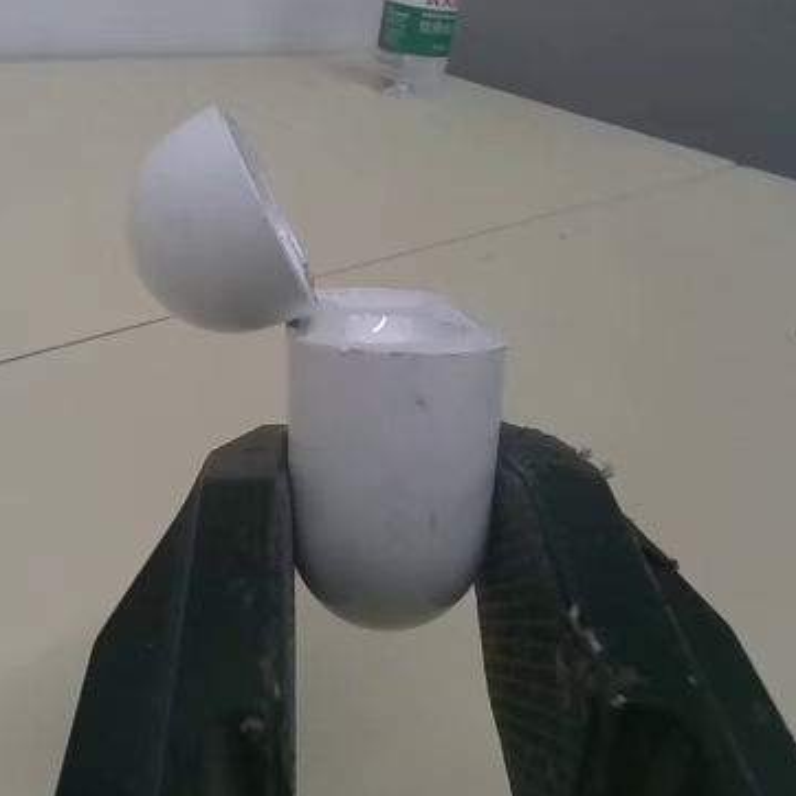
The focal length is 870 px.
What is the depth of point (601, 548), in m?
0.068
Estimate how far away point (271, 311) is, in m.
0.081
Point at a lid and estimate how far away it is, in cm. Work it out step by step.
Position in the image: (218, 258)
Edge pixels: (156, 144), (257, 329)
Apparent span = sqrt((257 - 156)^2 + (329 - 144)^2) = 211 px
Real span ≈ 1.9 cm
Depth = focal length * real span / apparent span = 870 * 1.9 / 211 = 7.8 cm
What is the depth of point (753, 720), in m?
0.060
